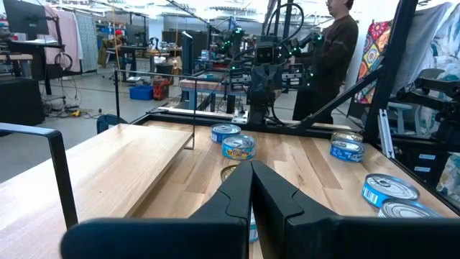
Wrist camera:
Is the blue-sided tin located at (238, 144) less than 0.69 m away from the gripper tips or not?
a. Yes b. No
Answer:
a.
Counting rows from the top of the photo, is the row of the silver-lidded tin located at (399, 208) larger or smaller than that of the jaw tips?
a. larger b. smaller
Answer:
a.
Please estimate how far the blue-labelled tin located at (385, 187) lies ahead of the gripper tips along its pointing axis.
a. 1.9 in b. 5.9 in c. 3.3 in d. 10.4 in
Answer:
d.
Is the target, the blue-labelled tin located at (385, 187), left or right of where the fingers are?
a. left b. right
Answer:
b.
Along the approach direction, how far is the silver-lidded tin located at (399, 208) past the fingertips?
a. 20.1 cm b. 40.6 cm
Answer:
a.
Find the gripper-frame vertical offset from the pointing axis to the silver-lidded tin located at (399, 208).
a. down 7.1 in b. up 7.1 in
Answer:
a.
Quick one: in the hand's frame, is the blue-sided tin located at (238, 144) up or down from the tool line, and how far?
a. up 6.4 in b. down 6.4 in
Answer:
b.
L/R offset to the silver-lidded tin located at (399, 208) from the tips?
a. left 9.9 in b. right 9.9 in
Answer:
b.
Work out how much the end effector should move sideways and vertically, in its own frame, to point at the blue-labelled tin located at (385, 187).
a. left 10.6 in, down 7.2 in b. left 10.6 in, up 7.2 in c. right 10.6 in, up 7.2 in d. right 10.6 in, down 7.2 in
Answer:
d.
